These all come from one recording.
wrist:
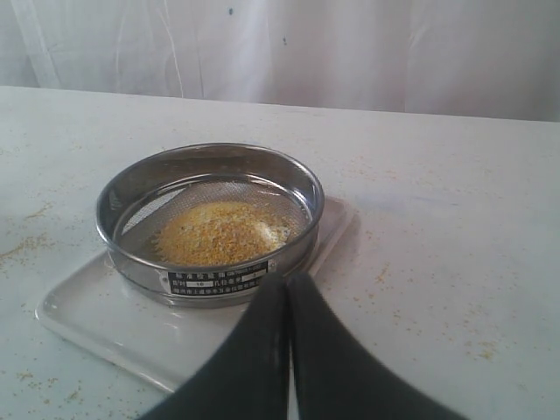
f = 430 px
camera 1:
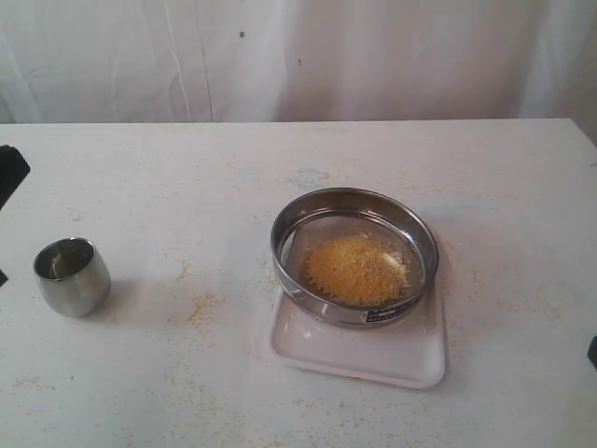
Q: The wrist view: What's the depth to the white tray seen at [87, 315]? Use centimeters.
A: 35.7 centimetres
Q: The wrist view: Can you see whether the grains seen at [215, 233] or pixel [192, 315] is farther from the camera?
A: the grains seen at [215, 233]
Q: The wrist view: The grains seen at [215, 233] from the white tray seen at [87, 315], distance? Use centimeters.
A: 13.4 centimetres
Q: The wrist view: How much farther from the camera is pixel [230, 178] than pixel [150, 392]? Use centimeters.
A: 20.6 centimetres
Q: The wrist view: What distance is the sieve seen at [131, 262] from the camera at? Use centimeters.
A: 33.2 centimetres
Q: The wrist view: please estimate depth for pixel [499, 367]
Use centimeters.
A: 29.6 centimetres
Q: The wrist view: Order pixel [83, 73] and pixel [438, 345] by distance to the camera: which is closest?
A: pixel [438, 345]
